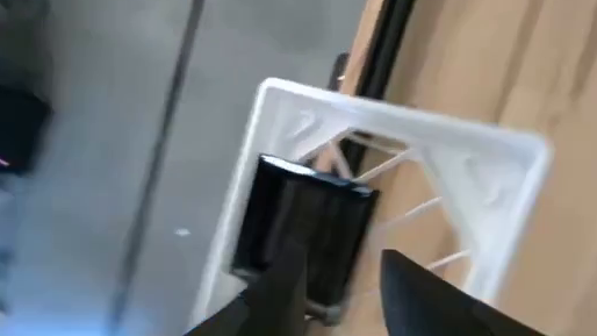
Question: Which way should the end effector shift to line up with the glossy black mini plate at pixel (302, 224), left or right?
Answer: left

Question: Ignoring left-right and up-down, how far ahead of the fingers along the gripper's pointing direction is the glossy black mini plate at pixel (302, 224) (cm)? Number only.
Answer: 6.4

